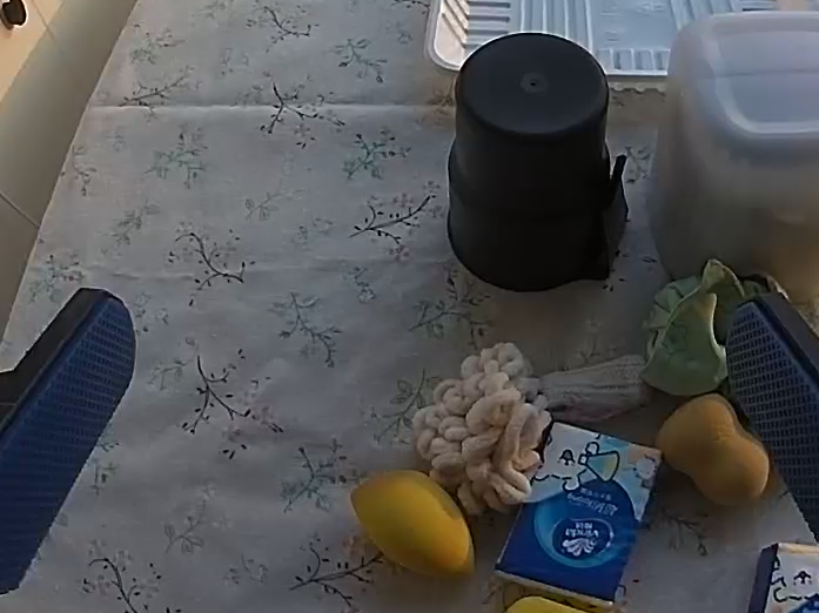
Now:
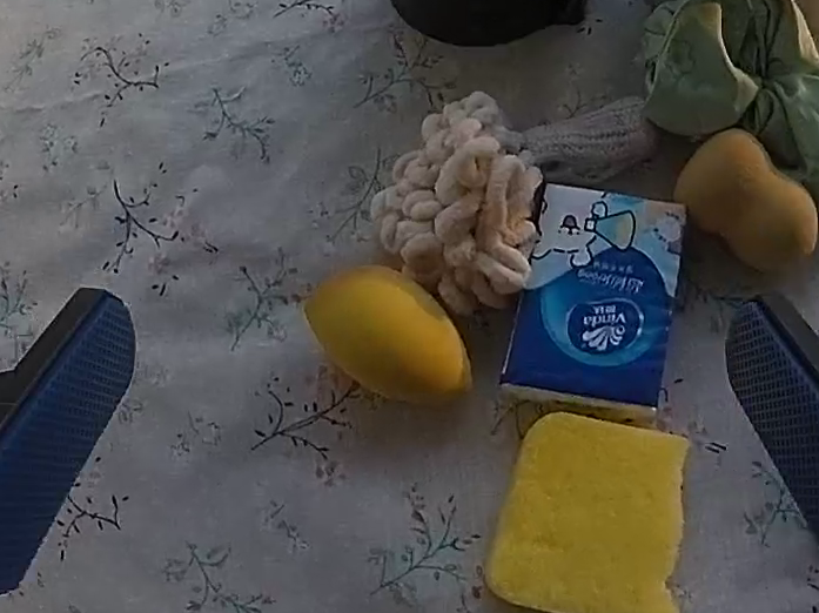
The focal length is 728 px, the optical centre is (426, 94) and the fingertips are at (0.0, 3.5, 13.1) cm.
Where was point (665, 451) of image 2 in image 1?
out of view
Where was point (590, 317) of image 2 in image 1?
[571, 530]
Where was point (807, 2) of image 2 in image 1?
[797, 285]
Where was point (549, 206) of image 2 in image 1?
[553, 440]
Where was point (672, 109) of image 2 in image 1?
[664, 377]
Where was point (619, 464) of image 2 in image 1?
out of view
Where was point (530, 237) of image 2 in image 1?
[534, 464]
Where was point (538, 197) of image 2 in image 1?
[545, 434]
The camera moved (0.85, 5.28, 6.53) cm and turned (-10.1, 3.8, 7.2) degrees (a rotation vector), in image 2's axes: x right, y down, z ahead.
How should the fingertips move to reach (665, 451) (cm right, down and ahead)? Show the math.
In image 1: out of view, so can't triangulate
Depth by eye ≈ 19.6 cm
Right of the camera ≈ 7.4 cm
Down from the camera ≈ 11.1 cm
Offset = (right, down, depth) - fingertips = (7.4, 11.1, 19.6) - (0.0, 3.5, 13.1) = (7.4, 7.6, 6.5) cm
Between the fingers? no
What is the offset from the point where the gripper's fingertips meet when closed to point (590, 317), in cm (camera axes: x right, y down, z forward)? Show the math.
In image 1: (571, 530)
Lens distortion: too large to triangulate
Depth by eye ≈ 22.5 cm
Right of the camera ≈ 5.3 cm
Down from the camera ≈ 7.3 cm
Offset = (right, down, depth) - fingertips = (5.3, 7.3, 22.5) - (0.0, 3.5, 13.1) = (5.3, 3.8, 9.4) cm
Between the fingers? no
